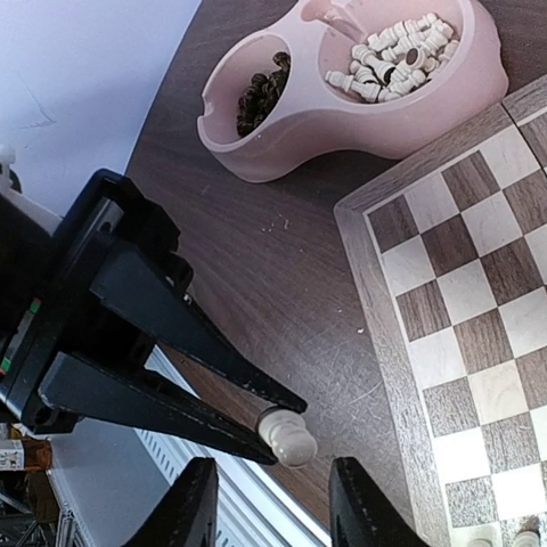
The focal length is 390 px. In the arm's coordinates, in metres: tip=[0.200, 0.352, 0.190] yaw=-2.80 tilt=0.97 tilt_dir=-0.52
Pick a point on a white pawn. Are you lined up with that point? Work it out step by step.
White pawn: at (282, 427)
Going straight down, the gripper lands at: (310, 466)
Gap right in the picture ~ -0.011 m
Gap up in the picture ~ 0.011 m
Picture right, in the arm's axes = (cos(yaw), sin(yaw)) = (cos(-2.80), sin(-2.80)) = (-0.942, -0.335)
Picture up, in the arm's axes = (-sin(yaw), cos(yaw)) = (0.335, -0.942)
Move = gap right * picture right + gap up * picture up = -0.011 * (-0.942, -0.335) + 0.011 * (0.335, -0.942) = (0.014, -0.007) m
Target = tip + move = (0.200, 0.352) + (0.014, -0.007) = (0.214, 0.345) m
Length of the move = sqrt(0.014**2 + (-0.007)**2) = 0.016 m
Lined up (within 0.02 m)? 0.016 < 0.02, so yes
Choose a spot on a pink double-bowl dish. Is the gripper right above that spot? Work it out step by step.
Pink double-bowl dish: at (315, 120)
Going straight down, the gripper lands at: (310, 466)
Gap right in the picture ~ -0.070 m
Gap up in the picture ~ 0.215 m
Picture right, in the arm's axes = (cos(yaw), sin(yaw)) = (cos(-2.80), sin(-2.80)) = (-0.942, -0.335)
Picture up, in the arm's axes = (-sin(yaw), cos(yaw)) = (0.335, -0.942)
Move = gap right * picture right + gap up * picture up = -0.070 * (-0.942, -0.335) + 0.215 * (0.335, -0.942) = (0.138, -0.179) m
Target = tip + move = (0.200, 0.352) + (0.138, -0.179) = (0.338, 0.173) m
Length of the move = sqrt(0.138**2 + (-0.179)**2) = 0.226 m
Lined up (within 0.02 m)? 0.226 >= 0.02, so no
